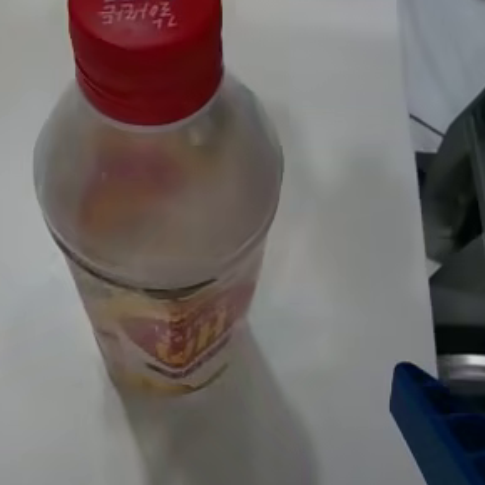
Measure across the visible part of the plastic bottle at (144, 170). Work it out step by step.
True size ≈ 6.3 cm
Opposite edges: (42, 210), (270, 123)
Apparent size = √((270 − 42)² + (210 − 123)²) = 244 px
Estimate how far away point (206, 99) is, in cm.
13.9
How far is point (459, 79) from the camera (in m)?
1.368
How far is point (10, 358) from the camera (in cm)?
30.0
